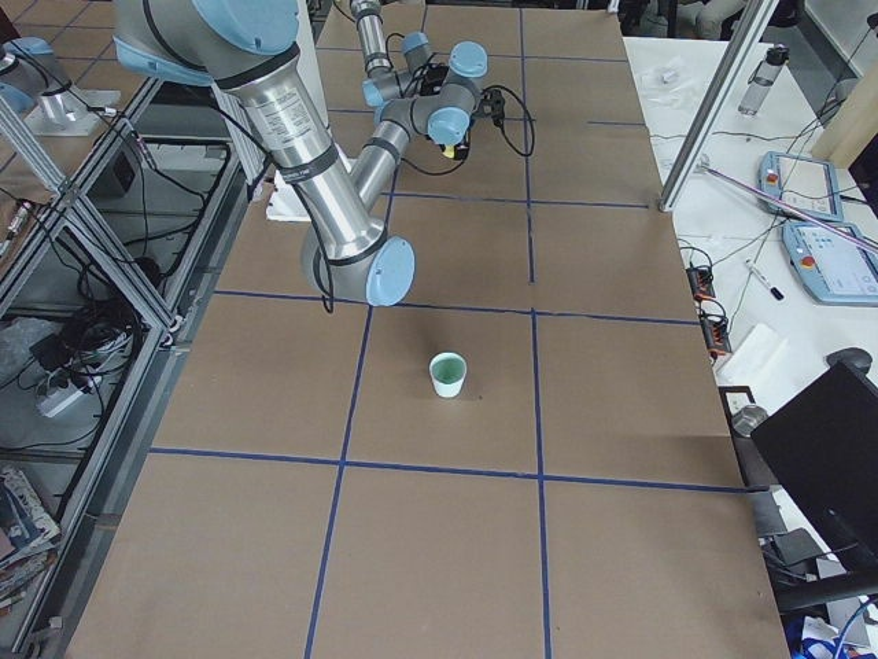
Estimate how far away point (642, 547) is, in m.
0.931
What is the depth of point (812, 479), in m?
0.873
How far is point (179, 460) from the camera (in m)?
1.026
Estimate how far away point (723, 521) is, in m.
0.958
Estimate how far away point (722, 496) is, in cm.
98.0
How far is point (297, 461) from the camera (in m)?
1.024
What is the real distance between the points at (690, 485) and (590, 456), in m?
0.195
